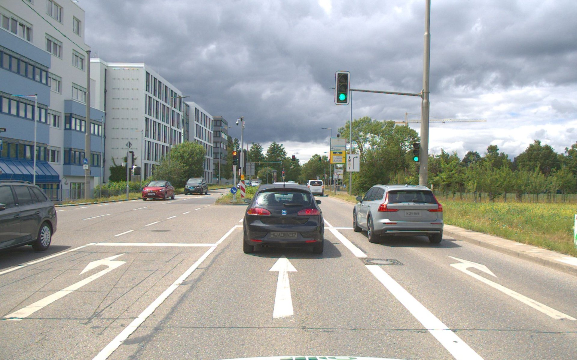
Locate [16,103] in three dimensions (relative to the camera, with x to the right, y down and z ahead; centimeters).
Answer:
(-2491, -635, 4377)

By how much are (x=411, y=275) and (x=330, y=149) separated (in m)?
59.3

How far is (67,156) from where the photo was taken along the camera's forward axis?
5450 cm

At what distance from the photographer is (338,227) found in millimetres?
16791

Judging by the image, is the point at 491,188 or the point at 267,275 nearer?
the point at 267,275

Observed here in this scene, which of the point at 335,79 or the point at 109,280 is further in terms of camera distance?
the point at 335,79

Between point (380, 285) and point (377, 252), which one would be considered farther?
point (377, 252)

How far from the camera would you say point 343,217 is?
21930 millimetres

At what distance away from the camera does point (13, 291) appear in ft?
21.9

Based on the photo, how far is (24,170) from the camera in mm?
43071

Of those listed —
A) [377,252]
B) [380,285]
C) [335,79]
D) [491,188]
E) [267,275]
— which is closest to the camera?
[380,285]

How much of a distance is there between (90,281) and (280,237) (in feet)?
12.0

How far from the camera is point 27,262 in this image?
9.08 metres

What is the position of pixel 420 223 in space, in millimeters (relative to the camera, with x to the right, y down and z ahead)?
(3060, 1073, 11684)

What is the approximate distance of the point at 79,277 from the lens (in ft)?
24.9

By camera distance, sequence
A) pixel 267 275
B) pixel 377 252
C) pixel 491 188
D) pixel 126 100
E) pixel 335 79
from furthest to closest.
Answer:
pixel 126 100 > pixel 491 188 > pixel 335 79 > pixel 377 252 > pixel 267 275

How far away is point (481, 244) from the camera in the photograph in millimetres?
12088

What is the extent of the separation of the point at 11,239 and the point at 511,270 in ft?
30.1

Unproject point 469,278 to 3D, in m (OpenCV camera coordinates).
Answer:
(2.83, 1.55, 7.79)

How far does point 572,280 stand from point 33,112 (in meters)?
48.8

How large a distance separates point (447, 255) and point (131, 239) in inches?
307

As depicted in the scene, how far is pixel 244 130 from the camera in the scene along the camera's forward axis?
38.7 meters

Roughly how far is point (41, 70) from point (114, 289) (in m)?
47.5
